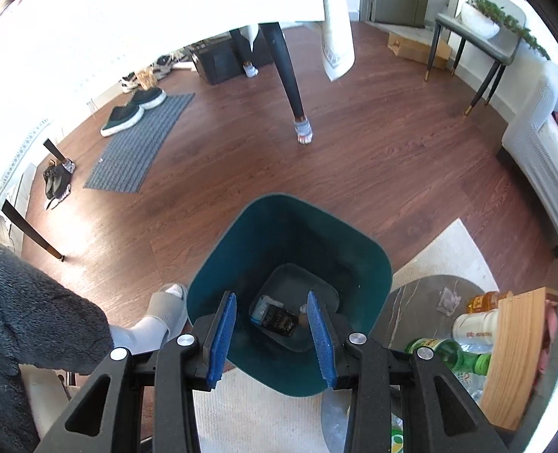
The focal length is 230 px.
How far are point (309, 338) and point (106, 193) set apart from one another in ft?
2.92

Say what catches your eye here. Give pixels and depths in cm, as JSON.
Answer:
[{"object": "dark packet", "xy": [279, 319], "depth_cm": 48.0}, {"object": "low marble table", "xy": [415, 302], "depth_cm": 37.9}, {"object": "dark teal bin", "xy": [291, 241], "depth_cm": 44.5}]

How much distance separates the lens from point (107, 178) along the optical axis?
2.503 ft

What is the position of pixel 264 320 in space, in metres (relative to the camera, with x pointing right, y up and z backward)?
(-0.030, -0.206, -0.480)

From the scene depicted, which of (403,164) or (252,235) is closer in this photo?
(252,235)

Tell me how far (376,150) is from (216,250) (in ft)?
2.08

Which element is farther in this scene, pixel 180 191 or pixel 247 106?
pixel 247 106

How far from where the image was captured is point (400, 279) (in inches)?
20.56

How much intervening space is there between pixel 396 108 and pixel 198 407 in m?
1.22

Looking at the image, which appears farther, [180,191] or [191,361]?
[180,191]

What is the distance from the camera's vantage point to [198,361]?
0.07 metres

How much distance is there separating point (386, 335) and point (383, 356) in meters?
0.38

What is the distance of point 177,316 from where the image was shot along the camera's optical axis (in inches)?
18.90

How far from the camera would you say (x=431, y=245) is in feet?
1.80

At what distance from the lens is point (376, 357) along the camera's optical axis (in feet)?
0.21

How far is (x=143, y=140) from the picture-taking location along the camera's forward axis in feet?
2.70

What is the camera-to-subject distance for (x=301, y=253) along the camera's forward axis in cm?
47.8

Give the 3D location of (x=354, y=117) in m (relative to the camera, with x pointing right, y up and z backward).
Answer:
(0.282, 0.408, -0.764)
